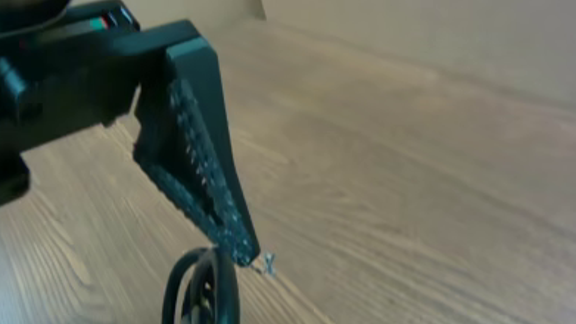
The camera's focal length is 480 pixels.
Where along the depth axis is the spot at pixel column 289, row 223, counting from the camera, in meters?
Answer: 0.53
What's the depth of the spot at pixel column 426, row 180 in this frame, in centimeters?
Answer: 54
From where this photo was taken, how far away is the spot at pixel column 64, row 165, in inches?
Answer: 29
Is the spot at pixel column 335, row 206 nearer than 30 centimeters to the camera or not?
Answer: no
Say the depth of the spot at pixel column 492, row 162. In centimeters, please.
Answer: 54
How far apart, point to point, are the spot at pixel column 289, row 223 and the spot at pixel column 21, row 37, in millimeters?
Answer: 417
